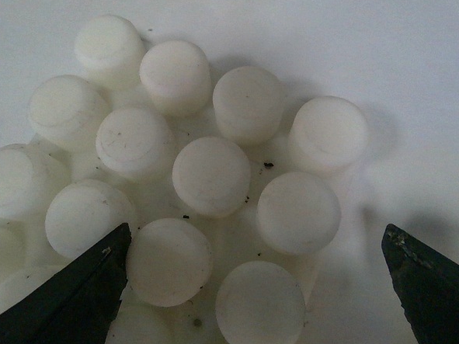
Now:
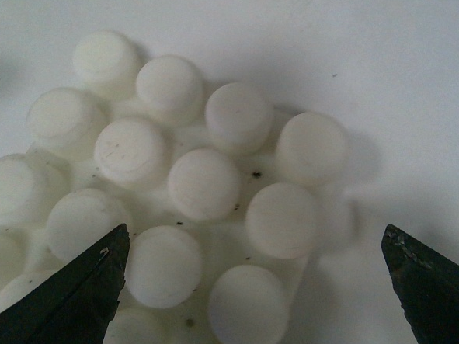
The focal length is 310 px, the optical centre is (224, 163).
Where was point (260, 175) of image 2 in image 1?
moved
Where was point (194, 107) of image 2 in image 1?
moved
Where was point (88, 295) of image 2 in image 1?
on the gripper
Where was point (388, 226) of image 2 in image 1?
on the gripper
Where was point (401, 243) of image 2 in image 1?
on the gripper
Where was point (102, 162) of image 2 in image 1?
moved
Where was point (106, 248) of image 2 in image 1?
on the gripper
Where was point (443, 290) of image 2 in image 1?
on the gripper
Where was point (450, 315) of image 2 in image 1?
on the gripper
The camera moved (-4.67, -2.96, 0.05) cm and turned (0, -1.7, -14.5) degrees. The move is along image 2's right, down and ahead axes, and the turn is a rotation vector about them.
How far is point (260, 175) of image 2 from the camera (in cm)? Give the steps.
In image 1: it moved, so can't triangulate
Depth: about 11.8 cm
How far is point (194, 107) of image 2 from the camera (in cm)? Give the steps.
In image 1: it moved, so can't triangulate
Depth: about 12.1 cm
